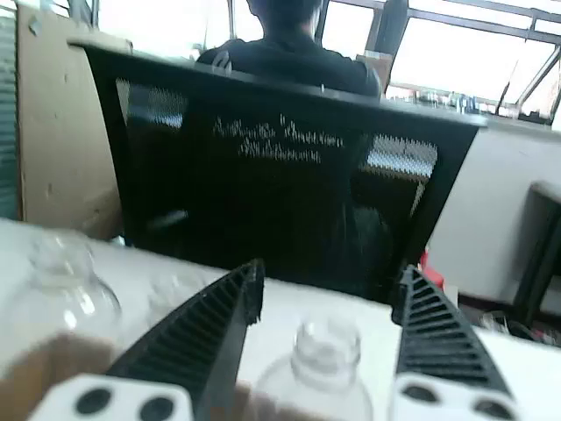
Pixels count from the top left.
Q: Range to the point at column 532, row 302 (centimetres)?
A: approximately 182.8 centimetres
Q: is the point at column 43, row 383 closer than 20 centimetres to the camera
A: yes
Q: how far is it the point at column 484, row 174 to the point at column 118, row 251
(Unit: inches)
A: approximately 73.3 inches
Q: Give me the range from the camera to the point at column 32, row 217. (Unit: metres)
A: approximately 0.992 metres
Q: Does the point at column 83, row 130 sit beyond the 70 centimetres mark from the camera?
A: yes
